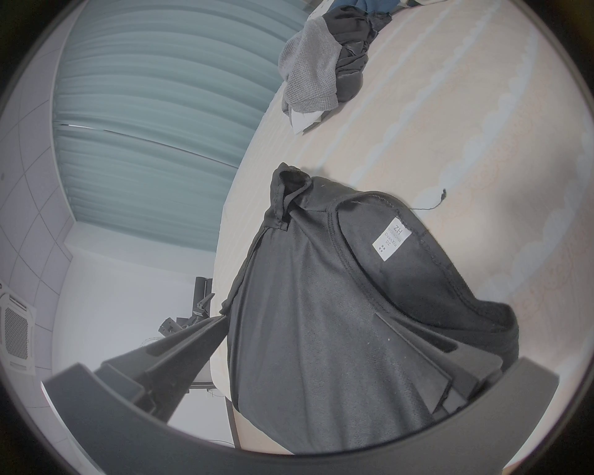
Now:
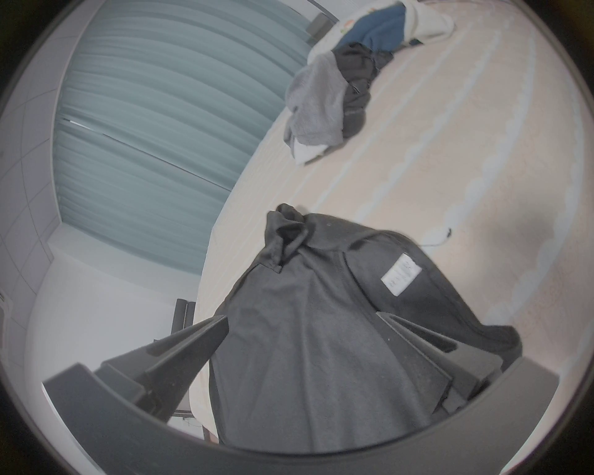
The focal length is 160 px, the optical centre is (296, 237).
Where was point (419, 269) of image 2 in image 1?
[408, 233]
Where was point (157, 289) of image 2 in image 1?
[176, 269]
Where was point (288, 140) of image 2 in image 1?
[286, 110]
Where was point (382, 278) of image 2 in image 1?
[373, 243]
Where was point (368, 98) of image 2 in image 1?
[365, 60]
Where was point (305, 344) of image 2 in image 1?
[300, 308]
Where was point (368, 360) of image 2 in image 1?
[357, 326]
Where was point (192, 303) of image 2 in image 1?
[210, 280]
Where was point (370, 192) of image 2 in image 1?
[364, 155]
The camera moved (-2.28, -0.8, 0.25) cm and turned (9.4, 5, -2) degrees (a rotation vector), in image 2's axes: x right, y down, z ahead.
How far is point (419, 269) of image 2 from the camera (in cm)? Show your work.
In image 1: (408, 233)
Lens distortion: too large to triangulate
Depth ≈ 10.6 cm
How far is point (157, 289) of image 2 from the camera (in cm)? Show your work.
In image 1: (176, 269)
Lens distortion: too large to triangulate
Depth ≈ 176.8 cm
